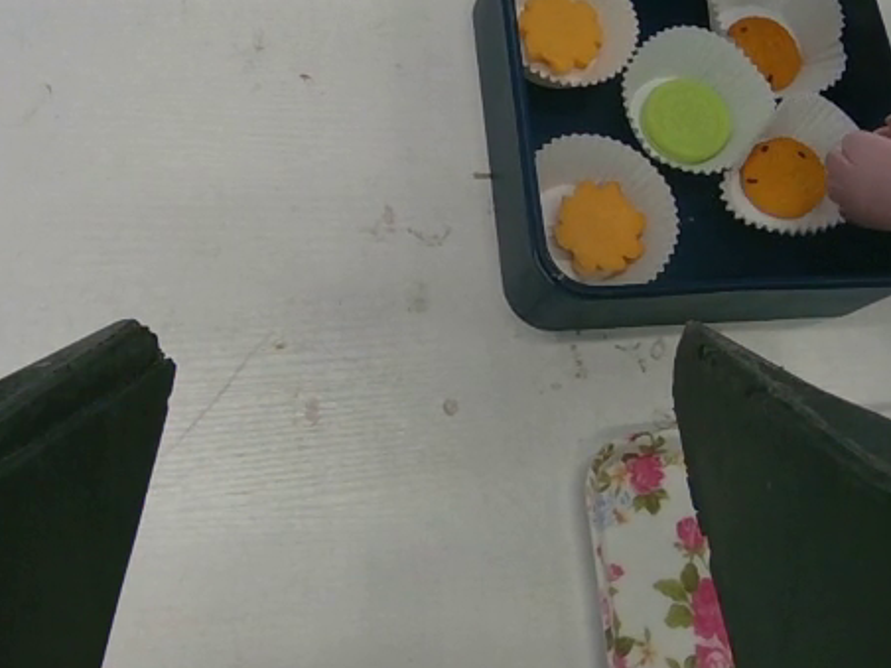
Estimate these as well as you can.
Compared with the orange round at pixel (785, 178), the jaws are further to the left in the image.
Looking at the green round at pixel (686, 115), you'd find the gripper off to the left in this shot.
